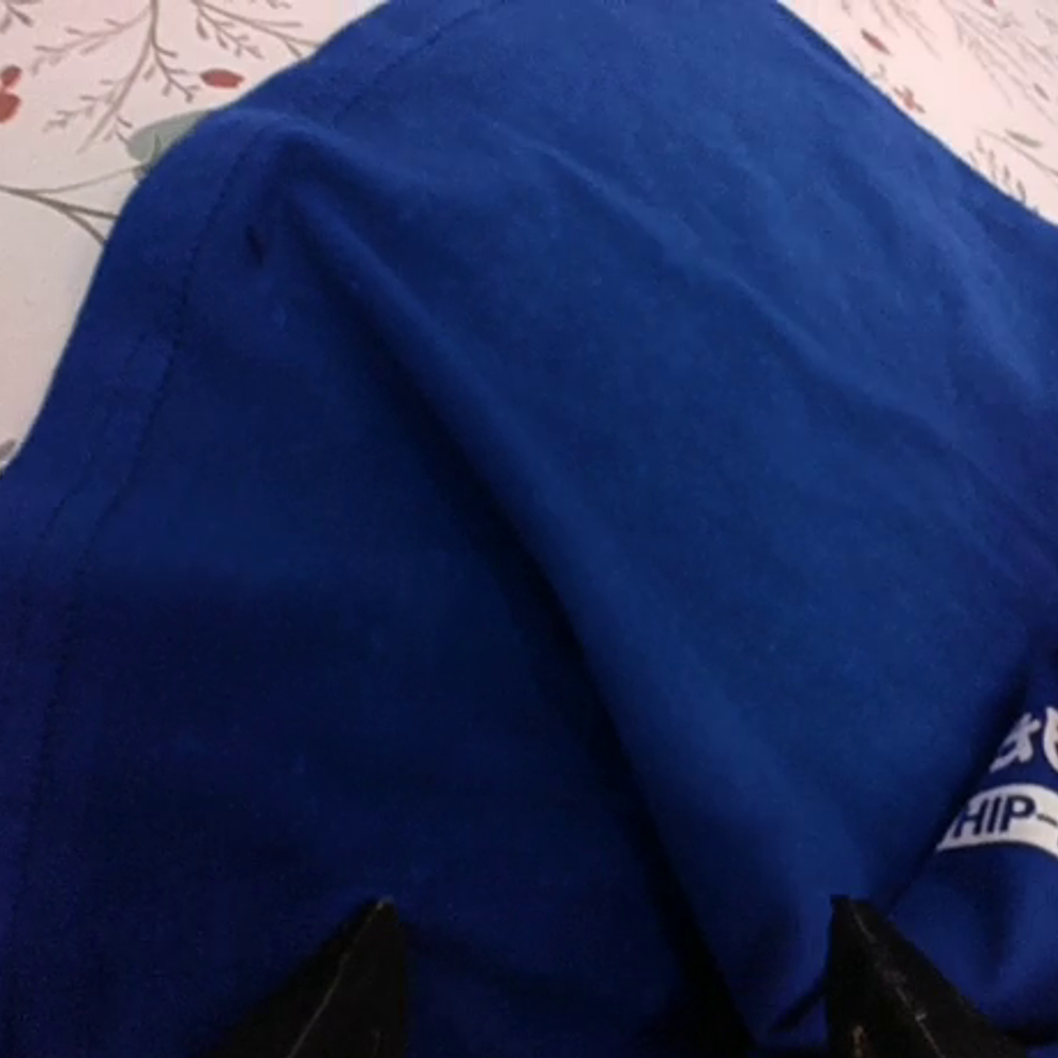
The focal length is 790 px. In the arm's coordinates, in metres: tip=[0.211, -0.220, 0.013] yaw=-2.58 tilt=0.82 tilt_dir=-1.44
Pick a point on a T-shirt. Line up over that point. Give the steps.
T-shirt: pixel (552, 512)
Where the gripper would land: (580, 923)
Error right in the picture ~ -0.005 m
Error up in the picture ~ 0.061 m
Picture right, in the arm's axes = (cos(yaw), sin(yaw)) = (cos(-2.58), sin(-2.58)) = (-0.846, -0.533)
Picture up, in the arm's axes = (-sin(yaw), cos(yaw)) = (0.533, -0.846)
Move = error right * picture right + error up * picture up = -0.005 * (-0.846, -0.533) + 0.061 * (0.533, -0.846) = (0.037, -0.049) m
New position = tip + move = (0.211, -0.220) + (0.037, -0.049) = (0.248, -0.269) m
Distance to move = sqrt(0.037**2 + (-0.049)**2) = 0.061 m
Already lined up (within 0.02 m)? 0.061 >= 0.02, so no
